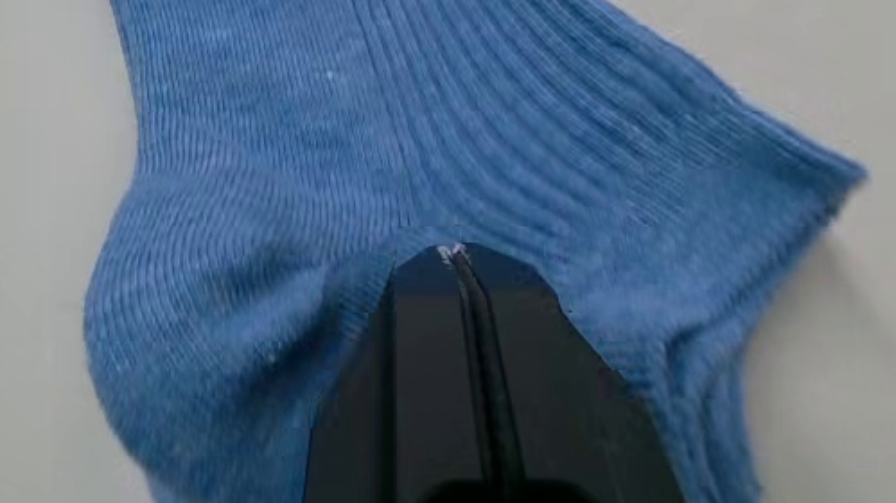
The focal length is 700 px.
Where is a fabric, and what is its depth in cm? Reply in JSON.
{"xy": [374, 79], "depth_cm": 12.0}
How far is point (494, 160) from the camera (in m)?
0.11
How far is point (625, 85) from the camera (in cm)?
10.7
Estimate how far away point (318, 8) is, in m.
0.13
